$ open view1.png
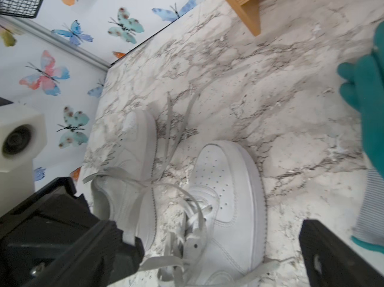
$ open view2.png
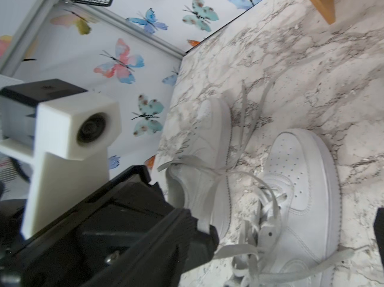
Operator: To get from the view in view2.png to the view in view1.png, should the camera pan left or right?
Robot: right
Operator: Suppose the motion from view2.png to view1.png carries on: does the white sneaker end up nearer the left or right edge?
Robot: left
